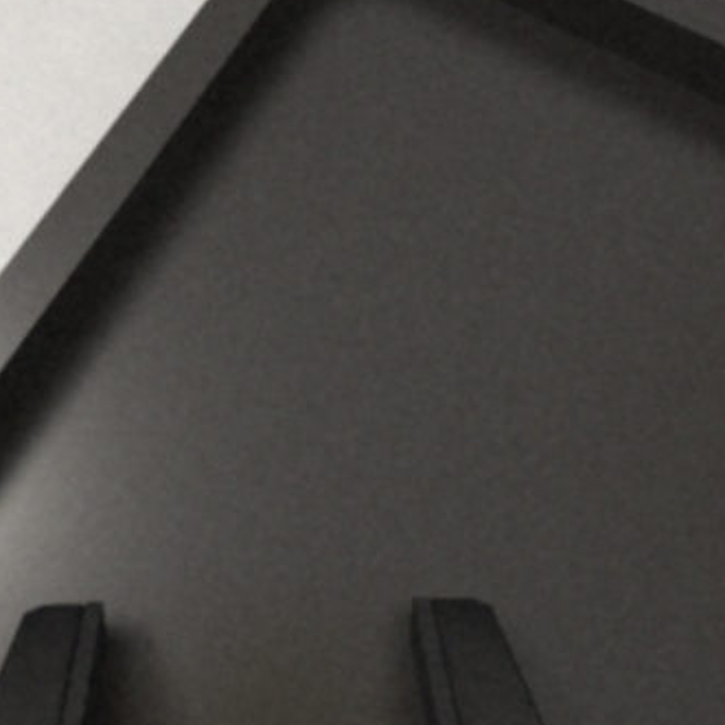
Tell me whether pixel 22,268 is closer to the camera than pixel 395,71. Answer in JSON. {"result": true}
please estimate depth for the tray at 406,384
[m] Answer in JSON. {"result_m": 0.133}
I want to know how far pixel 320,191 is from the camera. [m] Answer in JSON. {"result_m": 0.140}
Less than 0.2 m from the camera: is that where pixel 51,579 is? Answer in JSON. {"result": true}
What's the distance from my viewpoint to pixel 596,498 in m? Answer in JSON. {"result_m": 0.130}
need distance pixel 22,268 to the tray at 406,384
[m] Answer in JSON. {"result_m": 0.049}
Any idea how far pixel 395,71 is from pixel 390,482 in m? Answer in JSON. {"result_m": 0.059}
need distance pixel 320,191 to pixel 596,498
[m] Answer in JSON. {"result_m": 0.053}
